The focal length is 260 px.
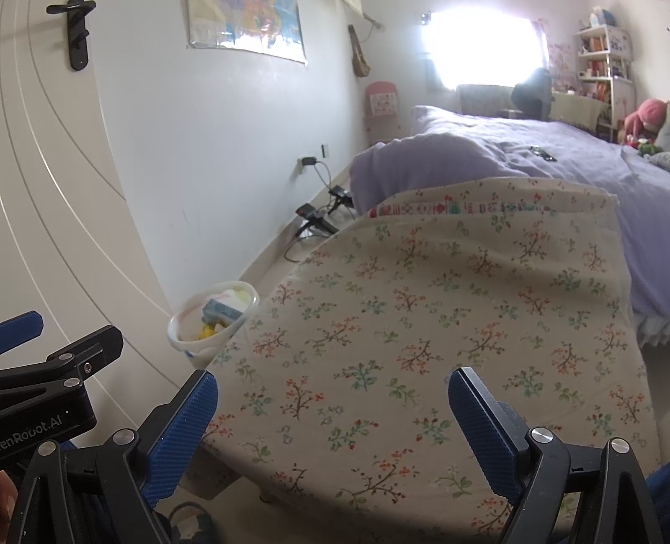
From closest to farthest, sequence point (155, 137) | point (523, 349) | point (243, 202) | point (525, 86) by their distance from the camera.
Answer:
point (523, 349) < point (155, 137) < point (243, 202) < point (525, 86)

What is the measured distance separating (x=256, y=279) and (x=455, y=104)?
105.29 inches

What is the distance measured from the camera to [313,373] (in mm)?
347

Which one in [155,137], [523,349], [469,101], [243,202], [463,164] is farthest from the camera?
[469,101]

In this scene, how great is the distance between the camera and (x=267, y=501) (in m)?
0.505

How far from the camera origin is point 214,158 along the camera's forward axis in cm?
88.3

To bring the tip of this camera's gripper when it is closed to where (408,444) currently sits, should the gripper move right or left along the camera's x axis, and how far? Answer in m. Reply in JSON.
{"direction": "right", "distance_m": 0.072}

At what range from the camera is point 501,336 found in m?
0.337

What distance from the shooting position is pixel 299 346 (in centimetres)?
38.4

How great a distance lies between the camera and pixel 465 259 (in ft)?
1.387

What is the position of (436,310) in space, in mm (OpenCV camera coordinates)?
(142, 41, 397)

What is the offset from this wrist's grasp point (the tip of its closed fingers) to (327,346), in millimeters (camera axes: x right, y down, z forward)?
(-12, 50, 248)

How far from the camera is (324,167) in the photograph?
1748 millimetres

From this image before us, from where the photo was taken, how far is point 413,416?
0.919 ft

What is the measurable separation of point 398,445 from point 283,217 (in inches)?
48.33

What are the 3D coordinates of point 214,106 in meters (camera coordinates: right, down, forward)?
(-0.430, -0.618, 0.834)

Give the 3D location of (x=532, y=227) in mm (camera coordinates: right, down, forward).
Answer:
(306, -84, 377)

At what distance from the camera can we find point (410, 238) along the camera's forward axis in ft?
1.527

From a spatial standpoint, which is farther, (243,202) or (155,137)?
(243,202)

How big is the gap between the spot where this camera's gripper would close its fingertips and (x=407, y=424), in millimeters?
198

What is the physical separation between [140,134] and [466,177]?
0.794m

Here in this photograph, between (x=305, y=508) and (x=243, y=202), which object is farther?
(x=243, y=202)

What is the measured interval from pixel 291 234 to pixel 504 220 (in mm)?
1150

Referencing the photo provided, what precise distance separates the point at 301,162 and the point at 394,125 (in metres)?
1.849

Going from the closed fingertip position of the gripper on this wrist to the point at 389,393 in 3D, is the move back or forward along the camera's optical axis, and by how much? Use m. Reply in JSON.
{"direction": "forward", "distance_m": 0.179}

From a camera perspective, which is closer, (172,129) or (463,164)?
(463,164)

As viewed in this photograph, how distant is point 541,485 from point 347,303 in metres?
0.393
